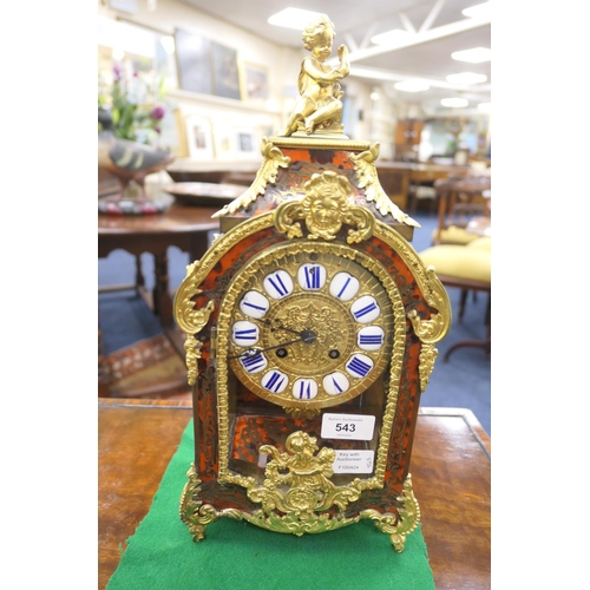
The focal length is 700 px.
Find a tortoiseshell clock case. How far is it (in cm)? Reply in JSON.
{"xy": [309, 349], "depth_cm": 63.8}
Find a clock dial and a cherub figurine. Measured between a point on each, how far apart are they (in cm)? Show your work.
Clock dial: at (308, 327), depth ≈ 63.1 cm
Cherub figurine: at (319, 80), depth ≈ 63.0 cm
Gap in the image plane ≈ 22.2 cm
Depth gap = 63.1 − 63.0 = 0.1 cm
Total distance = √(gap in the image plane² + depth gap²) = √(22.2² + 0.1²) = 22.2 cm
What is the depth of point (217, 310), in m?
0.625
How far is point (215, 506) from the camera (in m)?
0.670
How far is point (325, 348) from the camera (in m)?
0.638
